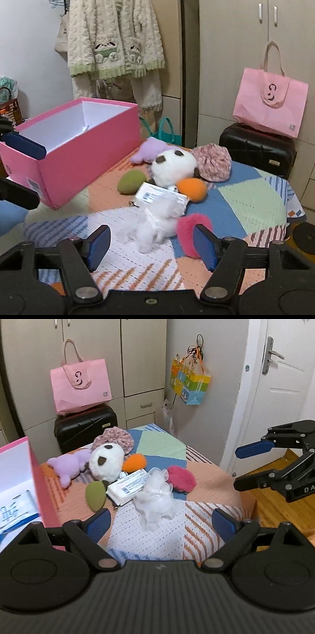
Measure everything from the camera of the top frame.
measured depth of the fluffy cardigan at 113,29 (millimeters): 881
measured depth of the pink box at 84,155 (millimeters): 387
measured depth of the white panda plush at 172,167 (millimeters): 374
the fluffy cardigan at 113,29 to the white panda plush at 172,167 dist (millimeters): 908
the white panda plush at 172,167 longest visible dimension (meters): 0.08
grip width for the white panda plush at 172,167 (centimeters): 6
